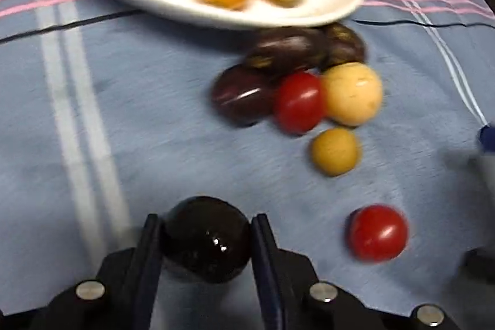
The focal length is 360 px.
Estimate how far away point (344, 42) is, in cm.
21.1
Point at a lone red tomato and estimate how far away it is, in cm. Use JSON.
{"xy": [378, 233], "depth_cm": 15.5}
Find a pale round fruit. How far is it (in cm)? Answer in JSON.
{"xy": [353, 94], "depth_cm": 18.2}
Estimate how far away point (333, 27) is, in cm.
21.9
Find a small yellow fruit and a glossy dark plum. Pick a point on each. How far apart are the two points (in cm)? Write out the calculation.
Small yellow fruit: at (334, 151), depth ≈ 17.6 cm
Glossy dark plum: at (205, 249), depth ≈ 10.7 cm
Difference in the image plane ≈ 7.1 cm
Depth difference = 17.6 - 10.7 = 6.9 cm
Distance = √(difference in the image plane² + depth difference²) = √(7.1² + 6.9²) = 9.9 cm
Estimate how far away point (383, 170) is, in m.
0.194
